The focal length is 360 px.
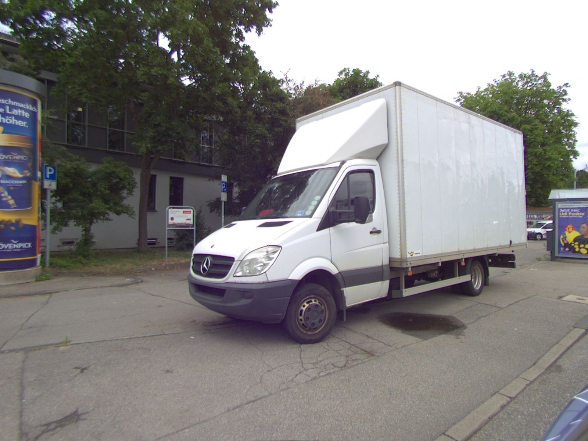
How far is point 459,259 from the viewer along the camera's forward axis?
646cm

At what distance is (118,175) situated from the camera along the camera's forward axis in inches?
466

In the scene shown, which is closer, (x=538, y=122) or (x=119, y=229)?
(x=119, y=229)

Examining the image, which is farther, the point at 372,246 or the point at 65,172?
the point at 65,172

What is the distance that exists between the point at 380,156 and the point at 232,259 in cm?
276

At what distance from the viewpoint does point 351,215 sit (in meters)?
4.73

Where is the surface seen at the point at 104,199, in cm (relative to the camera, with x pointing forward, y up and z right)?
(1232, 70, -640)

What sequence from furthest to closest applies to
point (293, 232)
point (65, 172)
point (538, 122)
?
point (538, 122)
point (65, 172)
point (293, 232)

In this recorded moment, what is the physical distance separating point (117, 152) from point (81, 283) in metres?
10.9

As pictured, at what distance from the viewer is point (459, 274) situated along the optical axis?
642 cm

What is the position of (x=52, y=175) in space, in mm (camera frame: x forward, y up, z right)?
(10266, 1237, -6825)

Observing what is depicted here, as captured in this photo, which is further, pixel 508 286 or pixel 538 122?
pixel 538 122

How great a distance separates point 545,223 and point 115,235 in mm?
34977

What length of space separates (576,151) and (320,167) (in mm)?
45114

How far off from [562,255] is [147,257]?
1545cm

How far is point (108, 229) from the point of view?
54.0ft

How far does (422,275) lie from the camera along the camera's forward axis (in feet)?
24.5

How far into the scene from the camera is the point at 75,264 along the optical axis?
1090 centimetres

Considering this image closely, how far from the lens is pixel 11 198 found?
290 inches

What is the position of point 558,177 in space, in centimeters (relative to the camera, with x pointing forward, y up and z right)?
(3589, 407, 2597)

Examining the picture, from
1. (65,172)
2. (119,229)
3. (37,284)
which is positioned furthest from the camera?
(119,229)

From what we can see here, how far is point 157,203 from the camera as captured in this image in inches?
715

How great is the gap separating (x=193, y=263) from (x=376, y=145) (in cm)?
301
